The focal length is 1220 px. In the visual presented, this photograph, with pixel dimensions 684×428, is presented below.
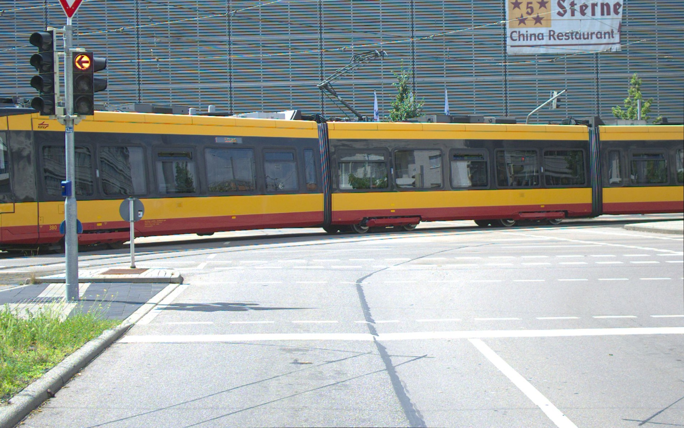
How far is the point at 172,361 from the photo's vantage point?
421 inches

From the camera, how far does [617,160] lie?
41517mm

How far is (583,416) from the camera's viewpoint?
825 cm

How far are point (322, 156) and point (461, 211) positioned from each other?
5262mm

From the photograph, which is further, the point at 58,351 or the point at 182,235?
the point at 182,235

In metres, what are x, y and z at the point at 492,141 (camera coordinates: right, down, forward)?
(4.86, -2.16, 38.83)

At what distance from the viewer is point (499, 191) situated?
3885 centimetres

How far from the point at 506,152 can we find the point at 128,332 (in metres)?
28.1

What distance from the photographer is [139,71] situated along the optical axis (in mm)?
71642

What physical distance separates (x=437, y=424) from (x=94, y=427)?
224 centimetres

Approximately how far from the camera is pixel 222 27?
71.5 m

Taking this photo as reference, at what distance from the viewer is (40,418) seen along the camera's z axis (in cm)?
800

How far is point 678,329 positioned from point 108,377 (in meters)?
6.52

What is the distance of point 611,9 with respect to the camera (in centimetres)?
7090

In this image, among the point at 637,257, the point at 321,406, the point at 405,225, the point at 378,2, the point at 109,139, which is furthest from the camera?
the point at 378,2

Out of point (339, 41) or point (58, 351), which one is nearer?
point (58, 351)

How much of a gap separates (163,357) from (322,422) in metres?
3.37

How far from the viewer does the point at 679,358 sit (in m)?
10.9

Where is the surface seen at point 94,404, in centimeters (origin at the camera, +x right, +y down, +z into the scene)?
(-173, 137, 865)

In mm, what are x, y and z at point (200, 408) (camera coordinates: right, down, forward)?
(-967, 1378, 8502)

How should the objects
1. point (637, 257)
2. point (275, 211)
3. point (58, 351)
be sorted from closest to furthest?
point (58, 351), point (637, 257), point (275, 211)

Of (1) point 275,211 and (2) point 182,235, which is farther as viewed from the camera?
(1) point 275,211

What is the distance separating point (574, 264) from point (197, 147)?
12243 millimetres
